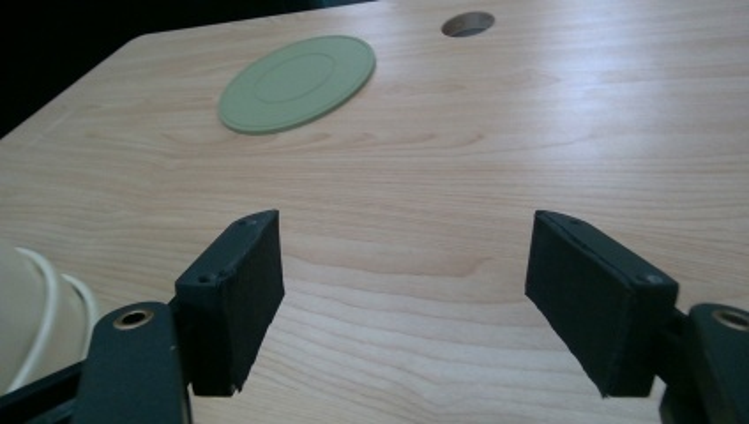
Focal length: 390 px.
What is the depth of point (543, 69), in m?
0.286
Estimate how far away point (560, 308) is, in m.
0.083
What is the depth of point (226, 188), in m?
0.293
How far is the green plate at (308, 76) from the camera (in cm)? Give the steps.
Physical size ≈ 15.7 cm
Edge pixels: (219, 115), (373, 53)
Size in pixels = sqrt((373 - 219)^2 + (115 - 53)^2) = 166 px
Depth = focal length * physical size / size in pixels = 390 * 15.7 / 166 = 36.9 cm
